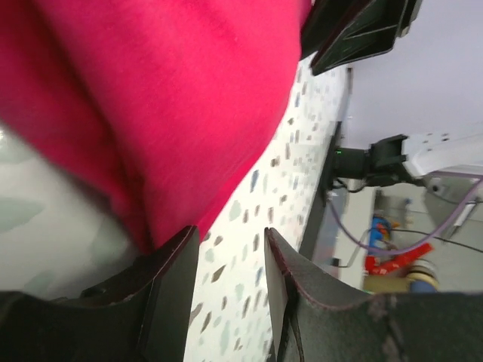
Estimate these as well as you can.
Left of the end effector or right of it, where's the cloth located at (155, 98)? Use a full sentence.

In the photo, the cloth is found to the left of the gripper.

